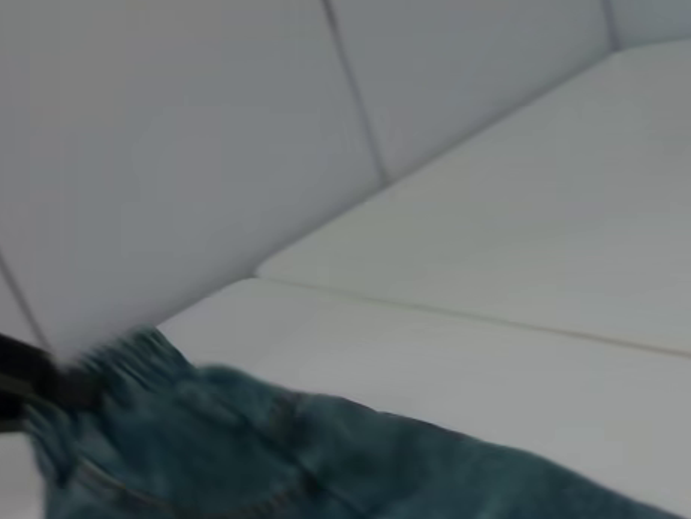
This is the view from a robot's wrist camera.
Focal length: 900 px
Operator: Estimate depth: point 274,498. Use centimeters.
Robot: ~42.2 cm
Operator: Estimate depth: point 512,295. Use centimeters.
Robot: ~59.7 cm
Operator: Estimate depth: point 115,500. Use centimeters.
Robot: ~43.2 cm
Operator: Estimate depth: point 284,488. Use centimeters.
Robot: ~42.6 cm
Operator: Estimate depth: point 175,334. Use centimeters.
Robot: ~77.3 cm
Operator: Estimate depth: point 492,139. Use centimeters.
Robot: ~96.2 cm
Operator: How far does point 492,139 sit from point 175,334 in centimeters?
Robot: ~40.3 cm
